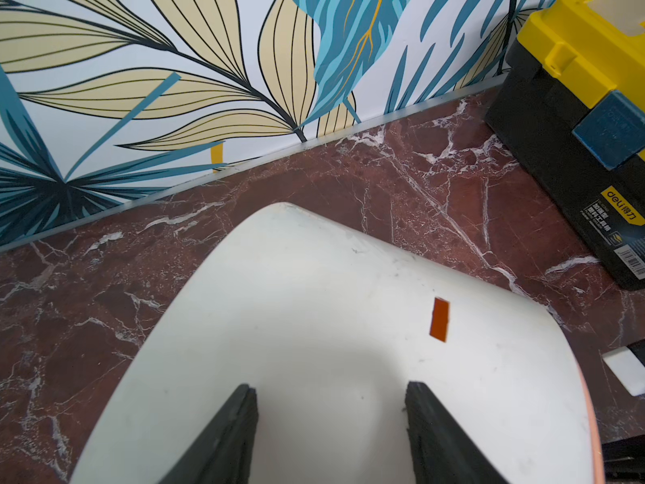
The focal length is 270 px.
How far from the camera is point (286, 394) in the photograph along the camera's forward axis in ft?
0.33

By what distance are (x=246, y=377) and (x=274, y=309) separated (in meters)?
0.03

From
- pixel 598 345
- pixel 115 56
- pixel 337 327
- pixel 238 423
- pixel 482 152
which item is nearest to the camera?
pixel 238 423

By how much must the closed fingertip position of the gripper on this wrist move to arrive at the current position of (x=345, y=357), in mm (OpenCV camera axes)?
(6, -8, 11)

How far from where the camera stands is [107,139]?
0.37 metres

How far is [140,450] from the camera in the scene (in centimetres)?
9.5

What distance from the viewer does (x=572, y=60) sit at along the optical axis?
0.32m

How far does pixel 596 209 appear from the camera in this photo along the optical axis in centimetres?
35.5

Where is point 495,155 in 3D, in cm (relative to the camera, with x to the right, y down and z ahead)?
(29.8, -13.9, 45.5)

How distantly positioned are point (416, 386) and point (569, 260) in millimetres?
437

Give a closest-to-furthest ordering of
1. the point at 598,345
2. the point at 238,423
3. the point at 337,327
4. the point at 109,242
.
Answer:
the point at 238,423 < the point at 337,327 < the point at 598,345 < the point at 109,242

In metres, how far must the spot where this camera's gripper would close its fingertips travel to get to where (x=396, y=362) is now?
0.03

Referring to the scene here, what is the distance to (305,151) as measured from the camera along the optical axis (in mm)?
467

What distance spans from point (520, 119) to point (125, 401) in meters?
0.54

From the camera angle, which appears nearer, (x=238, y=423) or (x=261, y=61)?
(x=238, y=423)

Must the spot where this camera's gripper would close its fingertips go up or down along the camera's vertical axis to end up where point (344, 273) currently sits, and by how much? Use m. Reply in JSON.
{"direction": "up", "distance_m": 0.036}

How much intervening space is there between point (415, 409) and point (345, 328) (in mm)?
38

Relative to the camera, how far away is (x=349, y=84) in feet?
1.45

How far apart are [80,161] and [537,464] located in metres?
0.52

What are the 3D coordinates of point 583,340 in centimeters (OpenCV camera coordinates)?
(33.8, 11.8, 33.9)

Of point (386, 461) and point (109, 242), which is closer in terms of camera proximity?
point (386, 461)

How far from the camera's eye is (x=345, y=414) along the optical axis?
3.80 inches

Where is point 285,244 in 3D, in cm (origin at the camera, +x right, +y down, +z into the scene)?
(-1.9, 0.1, 13.8)

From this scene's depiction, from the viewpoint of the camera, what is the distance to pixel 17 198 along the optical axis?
384 mm

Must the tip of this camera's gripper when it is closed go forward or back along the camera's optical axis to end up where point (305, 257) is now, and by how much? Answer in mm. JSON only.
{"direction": "forward", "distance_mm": 39}

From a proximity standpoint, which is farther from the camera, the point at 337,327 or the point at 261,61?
the point at 261,61
